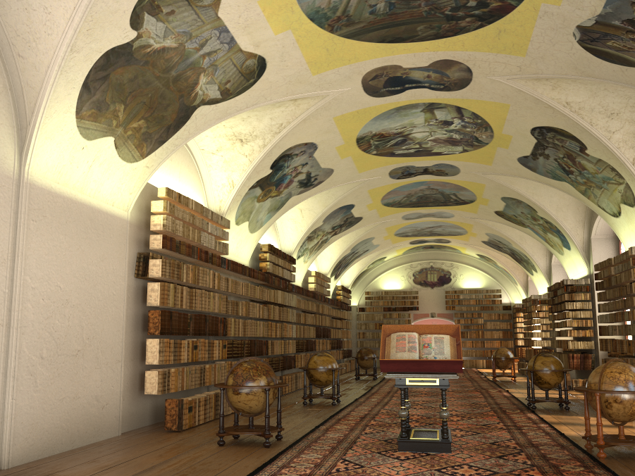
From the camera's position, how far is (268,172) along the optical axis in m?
16.9

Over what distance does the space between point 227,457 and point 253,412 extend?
1.27 metres

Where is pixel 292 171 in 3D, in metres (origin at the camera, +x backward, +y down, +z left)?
(-17.90, -1.90, 0.71)

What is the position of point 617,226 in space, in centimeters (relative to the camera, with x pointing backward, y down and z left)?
(-1753, -32, -835)

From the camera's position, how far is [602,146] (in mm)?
14594

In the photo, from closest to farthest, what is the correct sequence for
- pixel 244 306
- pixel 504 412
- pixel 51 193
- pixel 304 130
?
pixel 51 193
pixel 504 412
pixel 304 130
pixel 244 306

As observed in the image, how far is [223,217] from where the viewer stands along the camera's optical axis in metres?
15.8

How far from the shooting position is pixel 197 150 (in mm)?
15596

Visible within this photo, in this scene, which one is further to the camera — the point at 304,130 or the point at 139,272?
the point at 304,130

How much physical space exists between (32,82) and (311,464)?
6.66m

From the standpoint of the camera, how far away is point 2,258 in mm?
8596

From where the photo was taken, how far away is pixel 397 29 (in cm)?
1179

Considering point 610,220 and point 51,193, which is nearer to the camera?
point 51,193

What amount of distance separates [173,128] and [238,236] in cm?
648

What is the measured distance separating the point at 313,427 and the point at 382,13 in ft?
26.2

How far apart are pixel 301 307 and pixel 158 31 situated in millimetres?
16296

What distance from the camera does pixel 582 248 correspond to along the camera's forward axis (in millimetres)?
22248

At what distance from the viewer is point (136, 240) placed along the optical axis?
12.5 metres

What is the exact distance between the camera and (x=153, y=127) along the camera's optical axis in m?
11.5

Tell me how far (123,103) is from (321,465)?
6533mm

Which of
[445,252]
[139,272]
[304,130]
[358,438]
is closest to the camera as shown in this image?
[358,438]

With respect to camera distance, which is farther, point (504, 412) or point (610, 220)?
point (610, 220)

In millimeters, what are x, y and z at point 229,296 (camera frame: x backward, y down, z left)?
(-17760, 1679, 2515)
